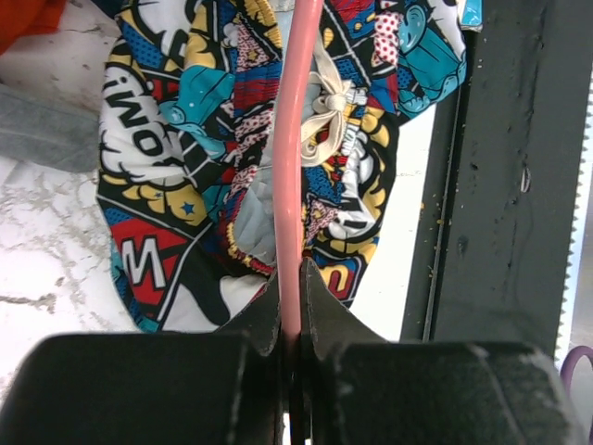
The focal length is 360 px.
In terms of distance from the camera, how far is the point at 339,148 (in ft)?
1.016

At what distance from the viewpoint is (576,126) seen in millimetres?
336

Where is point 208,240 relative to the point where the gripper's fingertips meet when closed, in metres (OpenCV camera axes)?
(-0.068, -0.006, 0.126)

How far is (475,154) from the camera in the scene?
1.096 feet

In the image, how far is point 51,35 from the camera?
12.49 inches

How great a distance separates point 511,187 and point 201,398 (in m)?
0.367

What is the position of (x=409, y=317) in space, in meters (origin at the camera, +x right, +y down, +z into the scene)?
(0.099, 0.086, 0.333)

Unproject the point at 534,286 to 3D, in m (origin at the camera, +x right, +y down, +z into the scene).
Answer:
(0.214, 0.057, 0.331)

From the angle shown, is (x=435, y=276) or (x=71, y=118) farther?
(x=435, y=276)

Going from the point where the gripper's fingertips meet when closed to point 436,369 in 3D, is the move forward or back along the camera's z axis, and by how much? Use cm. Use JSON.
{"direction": "back", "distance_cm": 11.7}

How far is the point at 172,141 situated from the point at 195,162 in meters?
0.028

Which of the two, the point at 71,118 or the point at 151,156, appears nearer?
the point at 71,118

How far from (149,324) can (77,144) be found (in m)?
0.157

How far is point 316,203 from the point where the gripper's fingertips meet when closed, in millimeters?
130

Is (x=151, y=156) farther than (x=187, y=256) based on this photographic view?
Yes

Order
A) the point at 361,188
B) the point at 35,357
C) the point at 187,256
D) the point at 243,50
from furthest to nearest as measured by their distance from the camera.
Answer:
1. the point at 361,188
2. the point at 243,50
3. the point at 187,256
4. the point at 35,357

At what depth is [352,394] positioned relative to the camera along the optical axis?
3.1cm

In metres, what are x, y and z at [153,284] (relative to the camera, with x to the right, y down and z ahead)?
(-0.104, 0.042, 0.253)

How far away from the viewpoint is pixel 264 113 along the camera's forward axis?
25.9 cm

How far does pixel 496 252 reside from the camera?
0.332 metres

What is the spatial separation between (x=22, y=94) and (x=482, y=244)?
0.367 meters

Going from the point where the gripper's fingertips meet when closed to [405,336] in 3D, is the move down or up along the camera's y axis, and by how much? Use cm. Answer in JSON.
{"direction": "down", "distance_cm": 8.5}

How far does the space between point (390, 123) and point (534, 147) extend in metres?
0.141

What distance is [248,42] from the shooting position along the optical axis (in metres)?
0.273

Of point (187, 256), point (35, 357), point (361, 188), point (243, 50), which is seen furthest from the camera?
point (361, 188)

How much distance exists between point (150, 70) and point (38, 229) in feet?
0.559

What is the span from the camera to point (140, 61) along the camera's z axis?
0.279 metres
